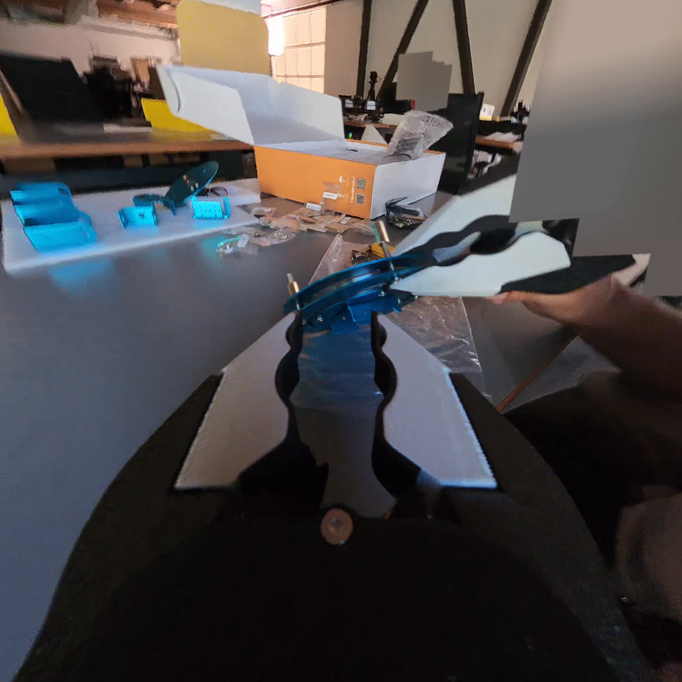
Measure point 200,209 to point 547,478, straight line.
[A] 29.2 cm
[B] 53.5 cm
B
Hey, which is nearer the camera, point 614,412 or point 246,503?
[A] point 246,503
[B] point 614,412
A
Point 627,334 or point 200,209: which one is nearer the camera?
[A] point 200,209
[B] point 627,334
B
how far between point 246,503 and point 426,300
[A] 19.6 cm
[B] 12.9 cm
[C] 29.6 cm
C
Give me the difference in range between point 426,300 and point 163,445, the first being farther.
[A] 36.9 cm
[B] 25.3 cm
B
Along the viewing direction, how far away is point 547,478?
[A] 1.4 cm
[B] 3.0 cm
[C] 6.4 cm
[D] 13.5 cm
C
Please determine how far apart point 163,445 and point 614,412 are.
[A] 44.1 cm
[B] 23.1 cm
A
